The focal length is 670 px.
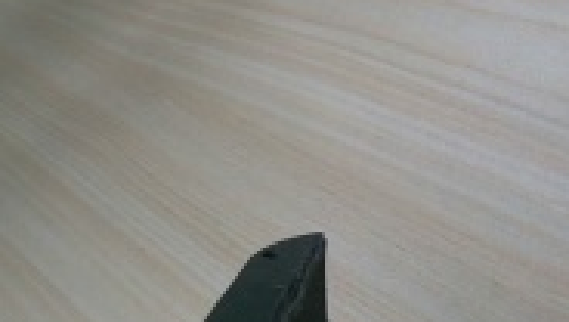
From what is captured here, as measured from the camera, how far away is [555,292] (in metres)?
0.15

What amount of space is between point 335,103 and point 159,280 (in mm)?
77

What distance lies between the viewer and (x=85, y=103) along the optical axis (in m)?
0.28

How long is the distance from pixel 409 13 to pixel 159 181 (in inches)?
3.91

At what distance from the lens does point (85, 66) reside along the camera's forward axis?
0.971 feet

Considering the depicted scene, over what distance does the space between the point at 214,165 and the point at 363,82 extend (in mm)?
56

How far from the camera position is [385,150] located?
0.19m

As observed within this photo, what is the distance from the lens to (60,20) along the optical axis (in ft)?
1.06

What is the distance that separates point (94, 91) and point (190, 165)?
70 mm

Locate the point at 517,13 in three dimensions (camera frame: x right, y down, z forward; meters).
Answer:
(0.067, -0.043, 0.190)

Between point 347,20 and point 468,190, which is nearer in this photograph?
point 468,190

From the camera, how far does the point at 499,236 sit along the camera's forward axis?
0.16 m

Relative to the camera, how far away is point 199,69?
256 millimetres

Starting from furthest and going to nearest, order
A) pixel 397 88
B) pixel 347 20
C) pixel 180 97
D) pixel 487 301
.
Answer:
pixel 180 97
pixel 347 20
pixel 397 88
pixel 487 301

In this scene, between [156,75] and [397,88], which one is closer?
[397,88]

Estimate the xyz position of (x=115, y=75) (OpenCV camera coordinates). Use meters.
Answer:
(-0.062, -0.031, 0.281)

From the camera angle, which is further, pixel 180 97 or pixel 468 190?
pixel 180 97

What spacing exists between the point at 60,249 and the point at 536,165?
0.17 metres

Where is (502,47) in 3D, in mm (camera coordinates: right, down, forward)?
(62, -32, 187)

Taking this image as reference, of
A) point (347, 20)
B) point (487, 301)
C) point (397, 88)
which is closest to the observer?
point (487, 301)

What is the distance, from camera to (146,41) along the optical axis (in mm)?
281

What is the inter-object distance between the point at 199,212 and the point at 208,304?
33 mm

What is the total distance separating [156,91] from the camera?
10.37 inches
